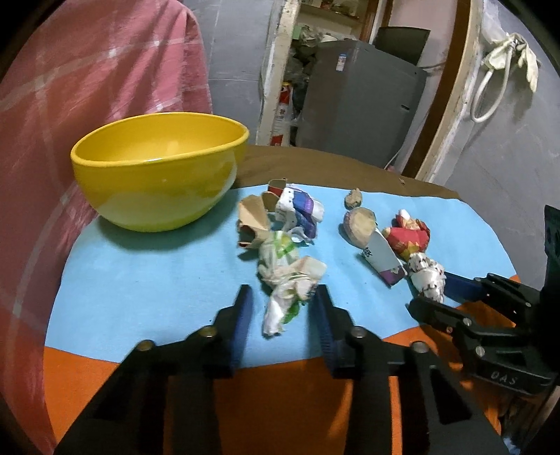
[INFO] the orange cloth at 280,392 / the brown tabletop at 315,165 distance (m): 0.224
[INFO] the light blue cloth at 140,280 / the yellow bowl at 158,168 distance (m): 0.070
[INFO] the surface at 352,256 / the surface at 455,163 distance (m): 0.959
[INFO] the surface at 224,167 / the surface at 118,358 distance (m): 0.125
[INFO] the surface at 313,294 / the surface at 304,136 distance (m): 1.346
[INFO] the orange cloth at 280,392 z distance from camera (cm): 8.3
